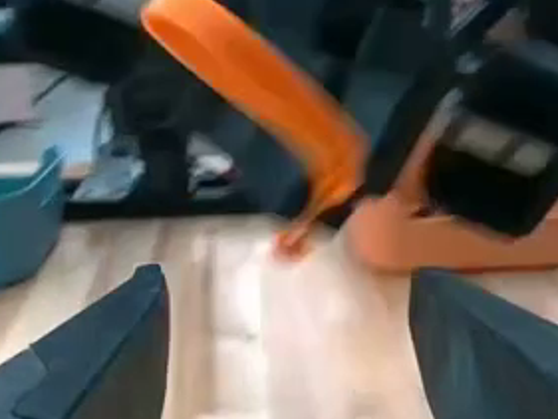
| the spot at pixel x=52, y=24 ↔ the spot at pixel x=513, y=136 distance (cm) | 15 |
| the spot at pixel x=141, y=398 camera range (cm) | 8 |
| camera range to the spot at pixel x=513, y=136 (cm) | 21 |
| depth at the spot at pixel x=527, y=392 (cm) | 7 |
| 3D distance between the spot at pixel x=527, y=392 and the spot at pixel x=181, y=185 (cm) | 57 |
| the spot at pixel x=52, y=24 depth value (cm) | 19 |
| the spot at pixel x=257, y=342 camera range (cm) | 43 |
